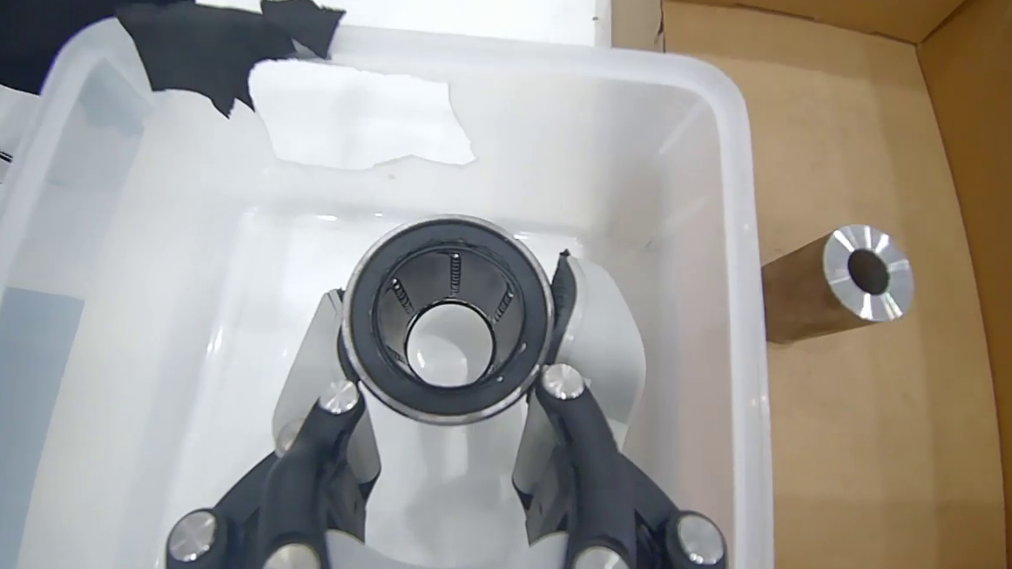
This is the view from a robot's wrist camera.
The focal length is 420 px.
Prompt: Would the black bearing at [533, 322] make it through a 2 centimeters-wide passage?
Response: no

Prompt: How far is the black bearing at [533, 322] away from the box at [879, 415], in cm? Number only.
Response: 19.4

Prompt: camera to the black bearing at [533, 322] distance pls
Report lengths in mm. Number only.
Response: 103

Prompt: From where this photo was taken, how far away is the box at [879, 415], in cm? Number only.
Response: 17.7

